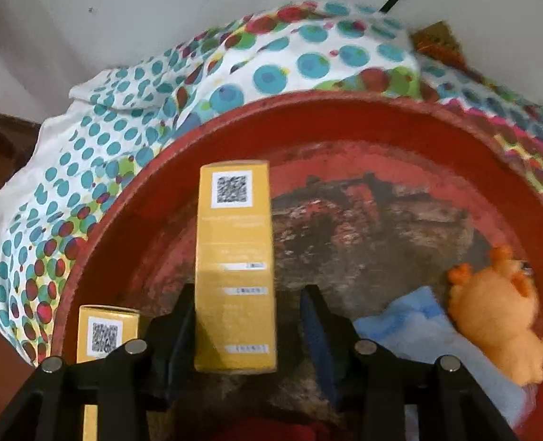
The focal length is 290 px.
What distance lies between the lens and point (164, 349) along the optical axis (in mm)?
75

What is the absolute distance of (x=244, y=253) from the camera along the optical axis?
110 millimetres

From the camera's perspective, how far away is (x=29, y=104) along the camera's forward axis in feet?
2.402

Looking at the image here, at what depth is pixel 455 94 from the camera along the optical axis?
0.207 meters

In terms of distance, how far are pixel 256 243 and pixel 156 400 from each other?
0.067m

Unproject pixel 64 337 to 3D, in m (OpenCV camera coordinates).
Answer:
(-0.099, 0.058, 0.107)

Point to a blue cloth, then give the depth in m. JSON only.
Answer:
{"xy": [411, 327], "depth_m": 0.119}

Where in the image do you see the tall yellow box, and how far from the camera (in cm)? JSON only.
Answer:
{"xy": [234, 265], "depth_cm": 10.8}

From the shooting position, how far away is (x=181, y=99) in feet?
0.848

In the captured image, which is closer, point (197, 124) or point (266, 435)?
point (266, 435)

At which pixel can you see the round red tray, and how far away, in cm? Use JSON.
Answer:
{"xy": [349, 122], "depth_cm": 17.2}

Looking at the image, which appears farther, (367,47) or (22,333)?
(22,333)

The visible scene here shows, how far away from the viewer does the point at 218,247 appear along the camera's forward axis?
11.0cm

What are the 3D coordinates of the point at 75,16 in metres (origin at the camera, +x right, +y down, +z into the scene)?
(-0.342, -0.364, 0.331)

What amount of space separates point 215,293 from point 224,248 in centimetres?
1.8

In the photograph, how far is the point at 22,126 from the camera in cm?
91.6

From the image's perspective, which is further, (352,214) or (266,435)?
(352,214)

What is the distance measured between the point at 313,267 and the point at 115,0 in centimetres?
45.7

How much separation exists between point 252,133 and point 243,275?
0.296 feet

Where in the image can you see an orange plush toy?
(497,312)

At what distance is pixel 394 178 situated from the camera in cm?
17.8
